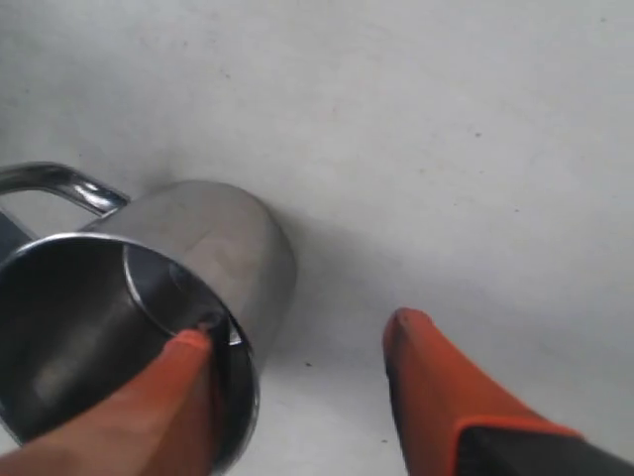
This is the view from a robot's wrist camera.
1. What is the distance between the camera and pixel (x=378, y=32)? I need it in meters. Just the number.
0.175
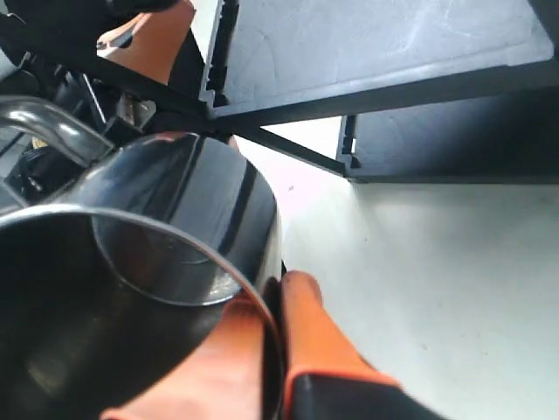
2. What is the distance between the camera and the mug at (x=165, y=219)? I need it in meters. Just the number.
0.090
